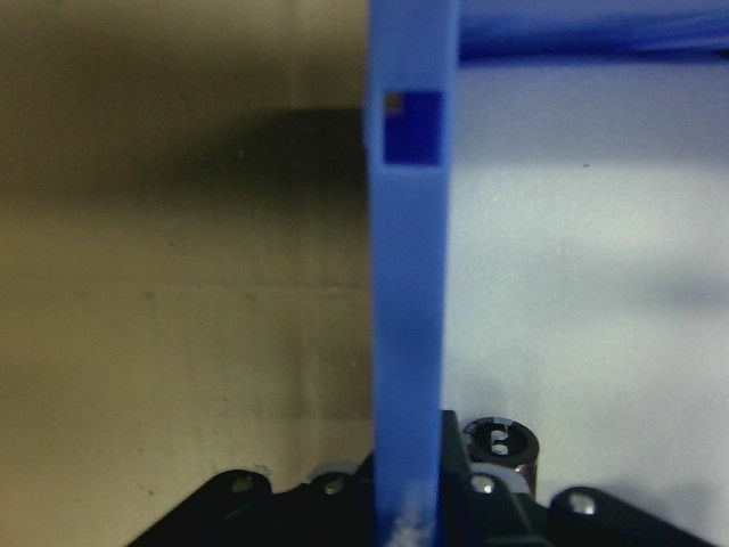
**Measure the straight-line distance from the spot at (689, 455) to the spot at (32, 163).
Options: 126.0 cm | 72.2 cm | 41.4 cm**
41.4 cm

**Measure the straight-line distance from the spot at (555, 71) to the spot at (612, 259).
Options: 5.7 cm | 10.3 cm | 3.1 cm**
10.3 cm

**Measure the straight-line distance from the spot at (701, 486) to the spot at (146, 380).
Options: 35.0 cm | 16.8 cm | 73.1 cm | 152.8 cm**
35.0 cm

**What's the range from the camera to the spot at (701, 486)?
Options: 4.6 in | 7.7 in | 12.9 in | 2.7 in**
12.9 in

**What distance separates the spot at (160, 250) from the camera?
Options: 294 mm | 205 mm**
294 mm

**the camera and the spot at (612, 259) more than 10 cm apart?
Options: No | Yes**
Yes

